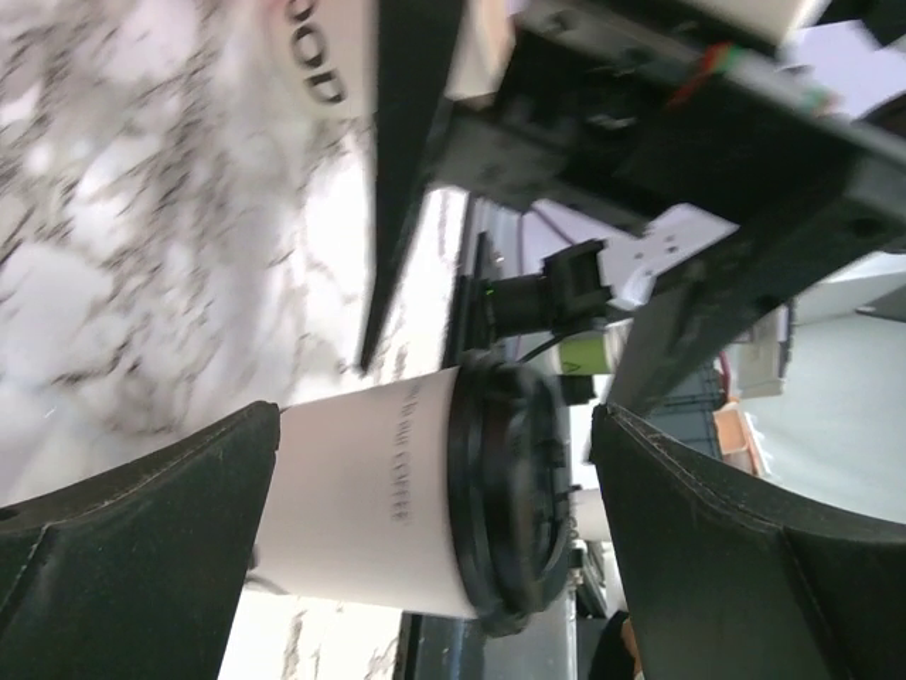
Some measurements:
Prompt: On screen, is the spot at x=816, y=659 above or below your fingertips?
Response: In the picture, the spot at x=816, y=659 is below the fingertips.

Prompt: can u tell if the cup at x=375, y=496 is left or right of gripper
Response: The lateral correction needed for the cup at x=375, y=496 is to the left.

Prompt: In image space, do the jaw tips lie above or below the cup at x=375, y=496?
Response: In the image, the jaw tips are above the cup at x=375, y=496.

